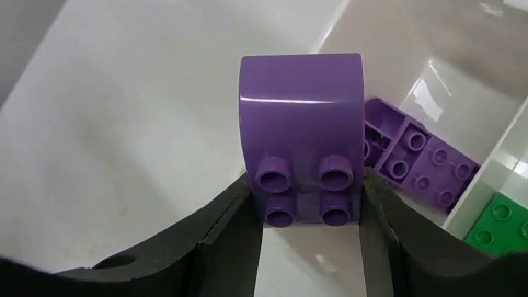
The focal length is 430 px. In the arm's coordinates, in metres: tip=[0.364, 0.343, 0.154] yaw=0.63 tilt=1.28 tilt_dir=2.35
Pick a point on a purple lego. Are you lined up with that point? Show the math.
Purple lego: at (300, 101)
Spot straight below the gripper: (311, 177)
Error right in the picture: about 0.020 m (measured parallel to the ground, though from here the point appears left of the landing spot)
Error up in the picture: about 0.007 m
Picture right, in the arm's axes = (cos(yaw), sin(yaw)) = (cos(0.63), sin(0.63)) = (0.808, 0.589)
Picture up, in the arm's axes = (-sin(yaw), cos(yaw)) = (-0.589, 0.808)
Move = error right * picture right + error up * picture up = 0.020 * (0.808, 0.589) + 0.007 * (-0.589, 0.808) = (0.012, 0.017) m
Goal = tip + move = (0.364, 0.343) + (0.012, 0.017) = (0.376, 0.360) m
Distance to move = sqrt(0.012^2 + 0.017^2) = 0.021 m
Lined up (within 0.02 m)? 0.021 >= 0.02, so no
